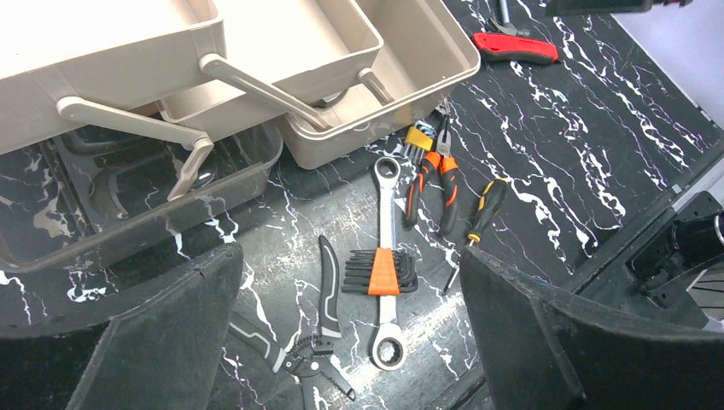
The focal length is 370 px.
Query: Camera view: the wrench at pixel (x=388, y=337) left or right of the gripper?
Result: Right
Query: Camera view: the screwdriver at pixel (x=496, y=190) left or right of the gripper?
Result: Right
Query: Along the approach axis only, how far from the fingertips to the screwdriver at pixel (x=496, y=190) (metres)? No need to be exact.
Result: About 0.23 metres
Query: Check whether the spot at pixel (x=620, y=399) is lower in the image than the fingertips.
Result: Yes
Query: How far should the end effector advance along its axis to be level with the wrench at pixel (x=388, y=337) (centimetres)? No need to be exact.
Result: About 5 centimetres
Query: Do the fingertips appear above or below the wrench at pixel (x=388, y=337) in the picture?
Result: Above
